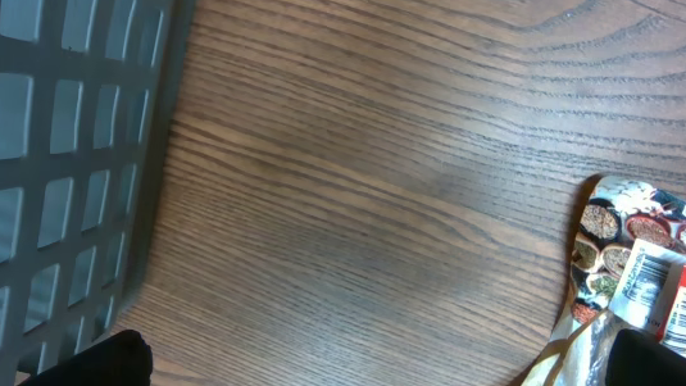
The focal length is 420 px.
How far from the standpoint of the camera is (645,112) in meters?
0.20

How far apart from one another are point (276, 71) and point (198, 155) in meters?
0.07

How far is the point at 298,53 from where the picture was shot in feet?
0.77

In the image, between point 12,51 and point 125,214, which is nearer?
point 12,51

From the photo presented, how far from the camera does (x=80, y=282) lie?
0.657ft

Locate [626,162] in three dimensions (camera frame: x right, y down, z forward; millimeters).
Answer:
(150, -16, 210)

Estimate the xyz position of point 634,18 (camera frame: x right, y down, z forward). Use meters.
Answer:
(0.146, -0.088, 0.201)

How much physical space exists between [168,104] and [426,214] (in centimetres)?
15.9

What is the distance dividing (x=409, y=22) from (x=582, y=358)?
189 mm

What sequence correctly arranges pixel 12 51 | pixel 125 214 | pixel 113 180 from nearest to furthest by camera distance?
pixel 12 51
pixel 113 180
pixel 125 214

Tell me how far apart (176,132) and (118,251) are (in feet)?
0.24

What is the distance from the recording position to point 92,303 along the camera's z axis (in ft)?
0.70

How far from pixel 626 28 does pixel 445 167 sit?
113mm

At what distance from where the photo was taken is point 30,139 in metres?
0.15

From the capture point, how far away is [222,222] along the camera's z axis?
0.26 m

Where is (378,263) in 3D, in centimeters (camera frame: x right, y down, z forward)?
(2.1, 4.1, 24.3)

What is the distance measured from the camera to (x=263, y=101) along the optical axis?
0.24 meters

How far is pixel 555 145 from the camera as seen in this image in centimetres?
21.5

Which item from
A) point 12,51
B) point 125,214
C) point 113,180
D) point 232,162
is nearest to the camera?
point 12,51

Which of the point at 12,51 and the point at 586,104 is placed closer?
the point at 12,51

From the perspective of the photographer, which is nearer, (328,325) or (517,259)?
(517,259)

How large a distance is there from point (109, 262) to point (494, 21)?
23.7cm

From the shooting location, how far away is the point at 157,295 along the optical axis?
10.77 inches
